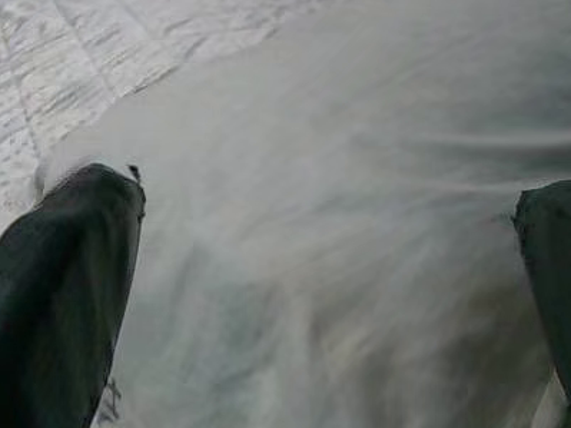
From this vantage point, how far off is the point at (358, 83)? Roughly is fine. Reply in plain English. Answer: Close to 31cm.
I'd like to know the distance between the point at (422, 13) and the point at (518, 19). Roughly is fine. Reply in plain English. Answer: About 6cm.
what depth is the point at (420, 242) at
Roughly is fine. Reply in plain English. Answer: I'd say 22cm.
So how far away from us is the point at (454, 405) in this picture? Roughly is fine. Reply in plain English. Answer: The point at (454, 405) sits about 19cm away.
Can you measure the point at (166, 339) to the point at (402, 295)? Roughly is fine. Reply in plain English. Answer: My estimate is 10cm.
